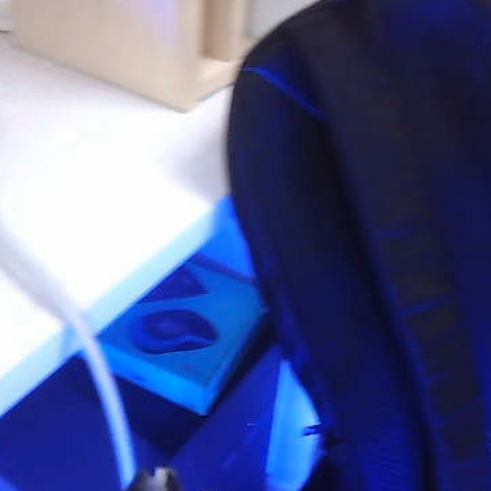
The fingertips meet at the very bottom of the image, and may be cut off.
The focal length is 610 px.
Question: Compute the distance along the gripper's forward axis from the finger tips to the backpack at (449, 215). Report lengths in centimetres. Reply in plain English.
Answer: Approximately 29.9 centimeters.

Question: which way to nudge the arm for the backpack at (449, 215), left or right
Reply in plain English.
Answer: My answer: right.

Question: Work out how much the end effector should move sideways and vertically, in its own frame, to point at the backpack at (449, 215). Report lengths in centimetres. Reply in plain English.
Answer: Move 15.9 centimeters right and 10.1 centimeters down.

